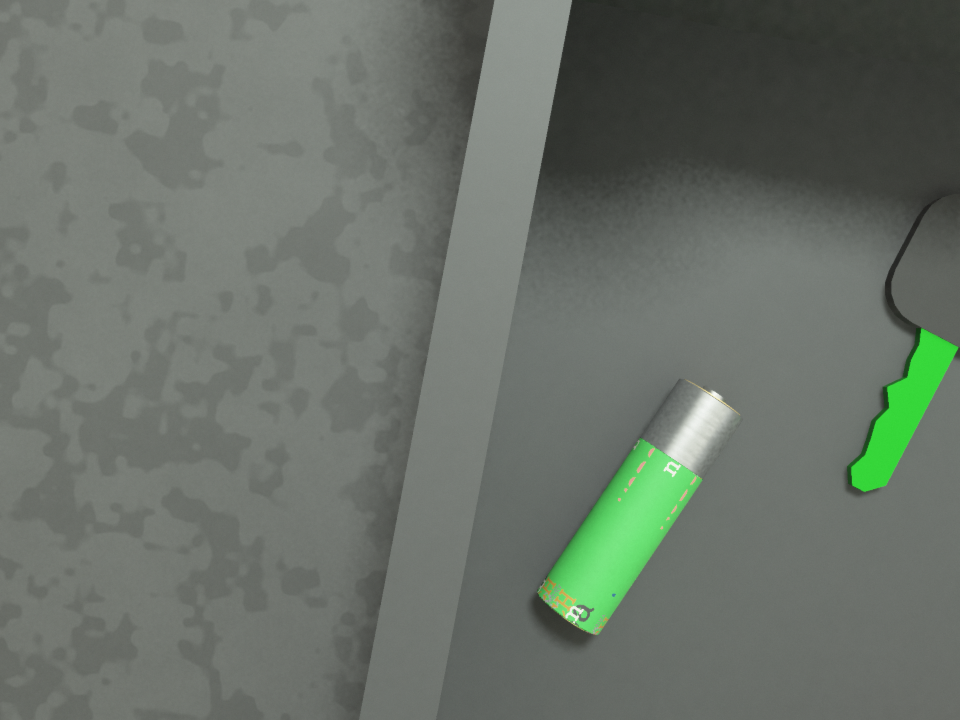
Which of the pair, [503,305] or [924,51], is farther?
[924,51]

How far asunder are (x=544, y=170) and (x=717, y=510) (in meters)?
0.076

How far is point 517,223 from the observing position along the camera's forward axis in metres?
0.149

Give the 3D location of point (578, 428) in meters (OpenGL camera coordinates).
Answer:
(0.020, -0.014, -0.221)

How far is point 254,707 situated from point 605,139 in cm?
13.4

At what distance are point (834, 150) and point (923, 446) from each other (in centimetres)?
6.1

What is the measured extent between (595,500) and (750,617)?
1.52 inches

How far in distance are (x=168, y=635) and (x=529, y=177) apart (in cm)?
13.0

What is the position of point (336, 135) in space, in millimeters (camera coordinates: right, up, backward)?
(-29, 45, -224)

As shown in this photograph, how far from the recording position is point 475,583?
222mm

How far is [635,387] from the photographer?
221 millimetres

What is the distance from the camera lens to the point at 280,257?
22.4 centimetres

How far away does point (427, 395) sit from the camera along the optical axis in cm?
14.9

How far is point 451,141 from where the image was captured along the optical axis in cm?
22.4

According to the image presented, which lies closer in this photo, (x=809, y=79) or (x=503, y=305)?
(x=503, y=305)

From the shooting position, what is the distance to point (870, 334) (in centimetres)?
22.1

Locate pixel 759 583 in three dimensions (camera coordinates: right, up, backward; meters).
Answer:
(0.055, -0.044, -0.221)

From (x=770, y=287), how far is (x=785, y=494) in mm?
41

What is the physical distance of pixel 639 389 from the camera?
221mm

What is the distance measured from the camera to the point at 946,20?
0.194m
